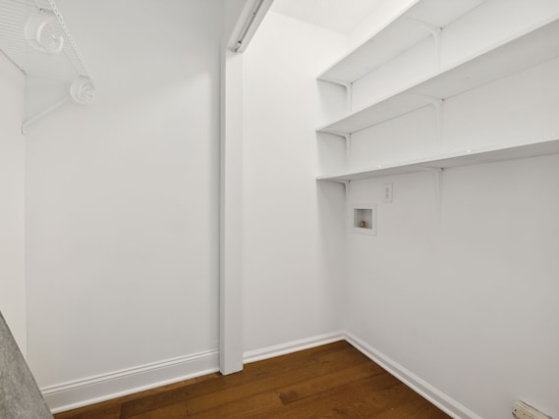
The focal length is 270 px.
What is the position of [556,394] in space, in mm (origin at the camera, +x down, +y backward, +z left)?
(761, -1112, -1134)

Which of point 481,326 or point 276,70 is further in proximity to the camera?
point 276,70

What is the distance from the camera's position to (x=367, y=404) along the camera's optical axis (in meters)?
1.53

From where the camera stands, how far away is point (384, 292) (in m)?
1.94

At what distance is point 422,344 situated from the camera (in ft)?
5.42

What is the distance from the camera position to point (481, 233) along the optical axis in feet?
4.49

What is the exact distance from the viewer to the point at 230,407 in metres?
1.49

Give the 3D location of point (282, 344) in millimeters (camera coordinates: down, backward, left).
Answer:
(1045, -2055, -21)

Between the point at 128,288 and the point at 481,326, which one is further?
the point at 128,288

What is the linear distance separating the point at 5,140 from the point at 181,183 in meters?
0.83

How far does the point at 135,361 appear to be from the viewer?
1.62 metres

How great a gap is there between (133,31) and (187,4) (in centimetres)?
41

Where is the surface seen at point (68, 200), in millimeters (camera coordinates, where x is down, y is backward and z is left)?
(-50, -1472, 1184)

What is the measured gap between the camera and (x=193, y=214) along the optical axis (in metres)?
1.78

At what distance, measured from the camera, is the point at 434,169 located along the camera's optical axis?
1.53 meters

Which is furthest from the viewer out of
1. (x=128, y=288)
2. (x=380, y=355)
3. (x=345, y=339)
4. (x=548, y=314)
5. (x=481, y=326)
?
(x=345, y=339)

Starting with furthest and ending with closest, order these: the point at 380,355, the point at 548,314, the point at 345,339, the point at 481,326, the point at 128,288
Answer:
the point at 345,339
the point at 380,355
the point at 128,288
the point at 481,326
the point at 548,314

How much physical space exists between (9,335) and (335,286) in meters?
2.00

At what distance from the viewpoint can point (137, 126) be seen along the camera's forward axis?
1621mm

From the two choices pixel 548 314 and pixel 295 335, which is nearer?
pixel 548 314

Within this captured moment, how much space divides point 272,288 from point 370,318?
2.60 ft

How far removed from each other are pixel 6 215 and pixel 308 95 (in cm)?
202

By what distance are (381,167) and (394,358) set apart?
1307mm
